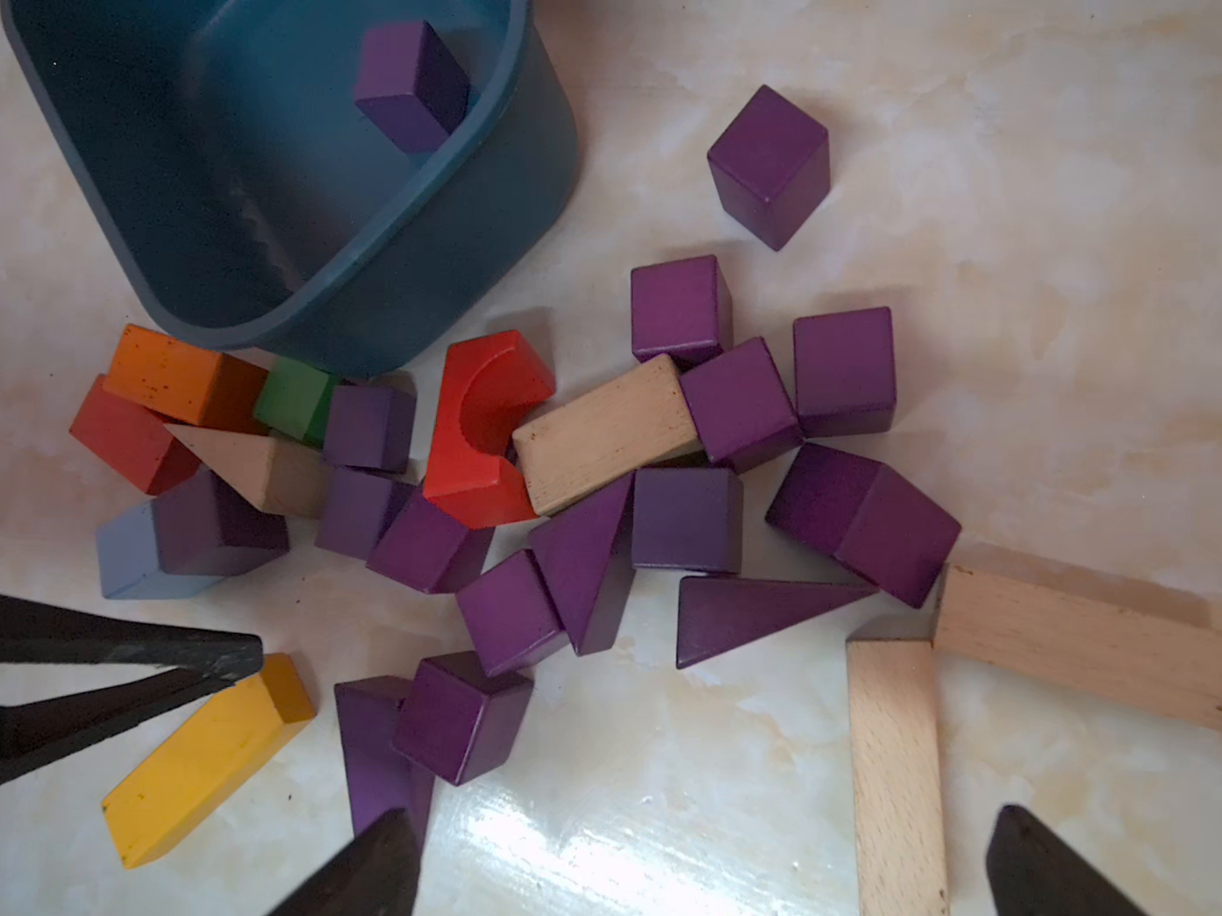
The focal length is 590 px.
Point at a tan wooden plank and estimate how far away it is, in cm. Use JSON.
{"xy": [607, 432], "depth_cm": 19.1}
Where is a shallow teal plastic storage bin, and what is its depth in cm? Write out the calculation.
Pixel: (506, 199)
Opposite edges: (82, 189), (574, 189)
Span in the image = 574 - 82 = 492 px
Actual span ≈ 17.1 cm
Depth = focal length × actual span / span in the image = 590 × 17.1 / 492 = 20.5 cm
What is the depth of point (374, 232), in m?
0.177
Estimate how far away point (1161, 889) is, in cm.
16.5
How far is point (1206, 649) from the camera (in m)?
0.157
